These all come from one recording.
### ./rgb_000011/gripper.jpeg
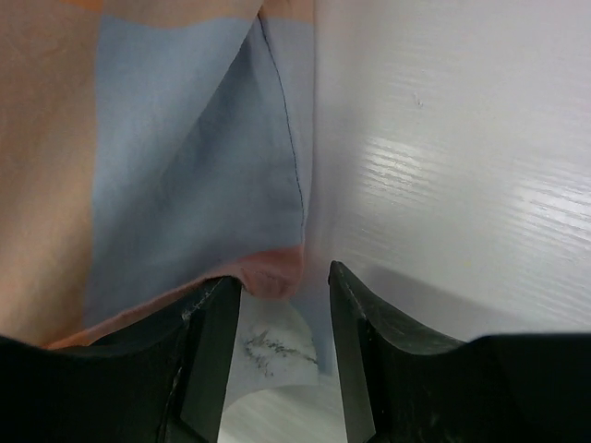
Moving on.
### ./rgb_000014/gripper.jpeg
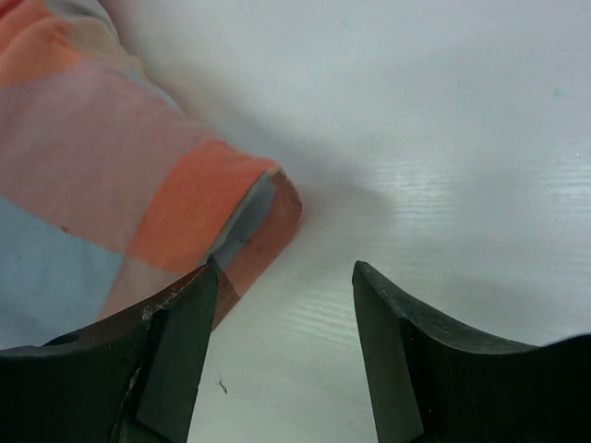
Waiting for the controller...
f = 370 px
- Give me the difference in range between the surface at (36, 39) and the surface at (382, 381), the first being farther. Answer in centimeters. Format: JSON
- {"estimate_cm": 11.3}
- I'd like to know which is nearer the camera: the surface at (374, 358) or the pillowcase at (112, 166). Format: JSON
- {"estimate": "surface at (374, 358)"}
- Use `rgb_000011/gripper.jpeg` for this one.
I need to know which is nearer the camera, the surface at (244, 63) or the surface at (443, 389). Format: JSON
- {"estimate": "surface at (443, 389)"}
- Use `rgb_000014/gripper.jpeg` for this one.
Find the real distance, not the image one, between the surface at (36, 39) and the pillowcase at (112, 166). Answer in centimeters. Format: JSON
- {"estimate_cm": 9.8}
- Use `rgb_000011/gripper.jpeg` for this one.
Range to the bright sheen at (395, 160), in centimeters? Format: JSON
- {"estimate_cm": 16.1}
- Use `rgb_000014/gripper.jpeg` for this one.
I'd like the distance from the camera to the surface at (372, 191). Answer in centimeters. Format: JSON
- {"estimate_cm": 23.2}
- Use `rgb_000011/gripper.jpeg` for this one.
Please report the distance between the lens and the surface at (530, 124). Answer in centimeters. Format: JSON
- {"estimate_cm": 14.0}
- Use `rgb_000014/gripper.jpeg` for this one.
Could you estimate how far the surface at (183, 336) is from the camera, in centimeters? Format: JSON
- {"estimate_cm": 10.3}
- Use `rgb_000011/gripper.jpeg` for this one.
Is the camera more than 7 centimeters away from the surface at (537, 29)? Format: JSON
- {"estimate": true}
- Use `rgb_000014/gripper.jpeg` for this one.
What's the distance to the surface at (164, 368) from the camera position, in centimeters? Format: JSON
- {"estimate_cm": 8.9}
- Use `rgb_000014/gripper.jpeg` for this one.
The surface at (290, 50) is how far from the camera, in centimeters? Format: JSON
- {"estimate_cm": 26.8}
